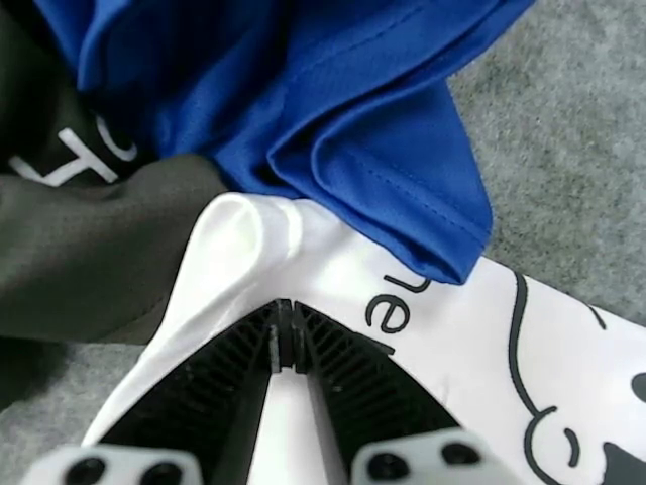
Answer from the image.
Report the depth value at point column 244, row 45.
Looking through the camera, point column 244, row 45 is about 11.0 centimetres away.
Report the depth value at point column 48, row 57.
Looking through the camera, point column 48, row 57 is about 9.3 centimetres away.
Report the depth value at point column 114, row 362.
Looking through the camera, point column 114, row 362 is about 13.4 centimetres away.
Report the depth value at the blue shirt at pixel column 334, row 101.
Looking through the camera, the blue shirt at pixel column 334, row 101 is about 11.1 centimetres away.
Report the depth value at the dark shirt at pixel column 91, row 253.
Looking through the camera, the dark shirt at pixel column 91, row 253 is about 10.5 centimetres away.
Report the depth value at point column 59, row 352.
Looking through the camera, point column 59, row 352 is about 13.3 centimetres away.
